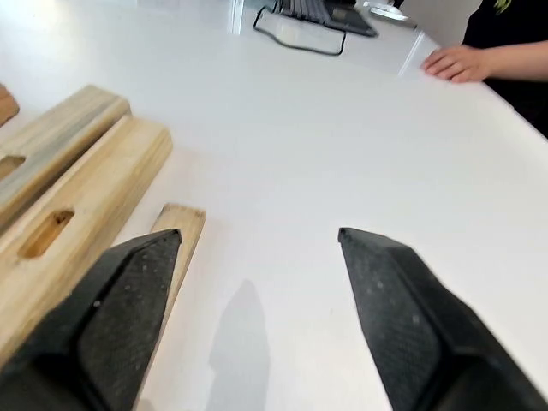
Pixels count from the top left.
Q: which is nearer, the surface at [192, 268] or the surface at [145, 188]
A: surface at [192, 268]
Q: Work out how far the surface at [155, 252] is from the surface at [260, 354]. (Unit: inches)
A: 2.7
Q: Given the surface at [259, 229] and the surface at [260, 354], return the one farther from the camera.
A: surface at [259, 229]
Q: Which is the closer of the two, the surface at [272, 364] or the surface at [155, 252]?
A: surface at [155, 252]
